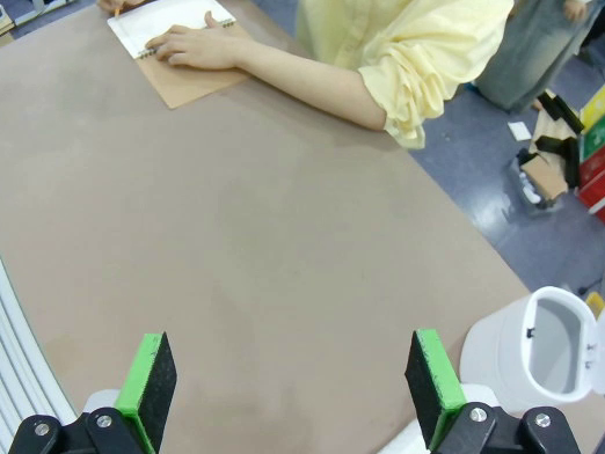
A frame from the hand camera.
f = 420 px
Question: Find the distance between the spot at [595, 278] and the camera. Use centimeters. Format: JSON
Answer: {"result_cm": 177.7}

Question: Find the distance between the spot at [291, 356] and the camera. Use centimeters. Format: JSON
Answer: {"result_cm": 48.1}

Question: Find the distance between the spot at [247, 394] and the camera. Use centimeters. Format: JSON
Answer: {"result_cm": 45.2}

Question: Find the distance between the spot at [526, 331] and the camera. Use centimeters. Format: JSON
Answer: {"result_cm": 40.6}

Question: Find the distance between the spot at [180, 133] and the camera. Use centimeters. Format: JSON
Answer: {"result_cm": 59.0}

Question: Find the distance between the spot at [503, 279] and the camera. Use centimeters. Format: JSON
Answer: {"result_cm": 58.2}

